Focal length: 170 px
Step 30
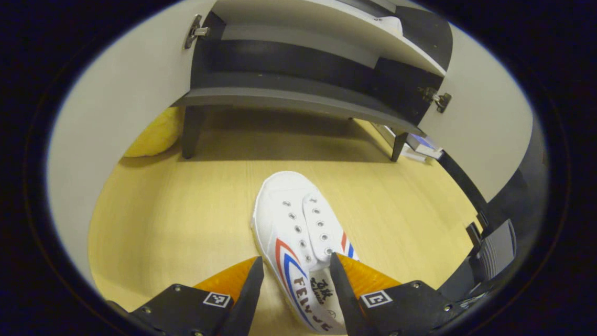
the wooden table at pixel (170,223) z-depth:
153mm
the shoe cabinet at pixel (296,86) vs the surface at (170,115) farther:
the shoe cabinet at pixel (296,86)
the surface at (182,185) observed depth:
198mm
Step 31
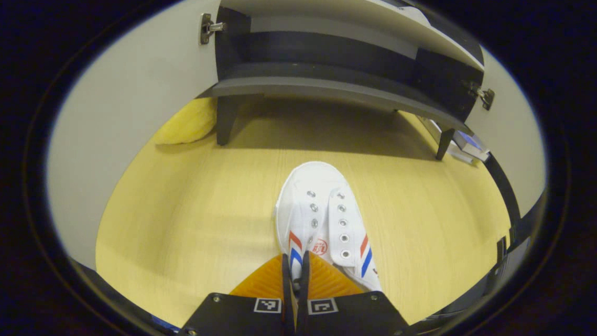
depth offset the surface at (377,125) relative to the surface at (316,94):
176mm
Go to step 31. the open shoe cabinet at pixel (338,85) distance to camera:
192mm
